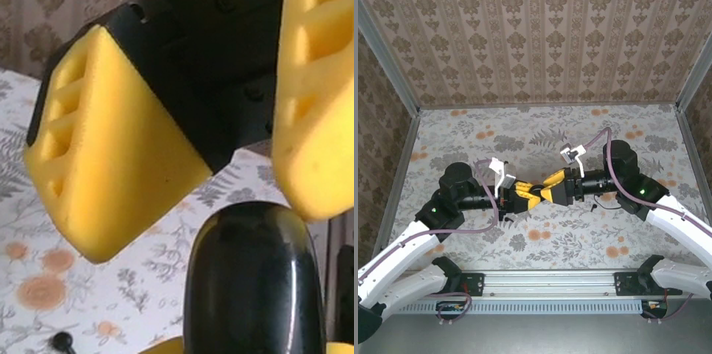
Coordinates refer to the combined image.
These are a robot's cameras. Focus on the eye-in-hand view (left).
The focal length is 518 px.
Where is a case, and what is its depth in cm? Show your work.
Pixel: (253, 328)
Endpoints: (183, 350), (325, 350)
Size in pixels = 325 - 183 = 142 px
Actual size ~ 1.9 cm
Depth = focal length * actual size / size in pixels = 518 * 1.9 / 142 = 6.9 cm
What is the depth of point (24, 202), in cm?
53.2
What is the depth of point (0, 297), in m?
0.433
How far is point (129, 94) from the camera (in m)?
0.146
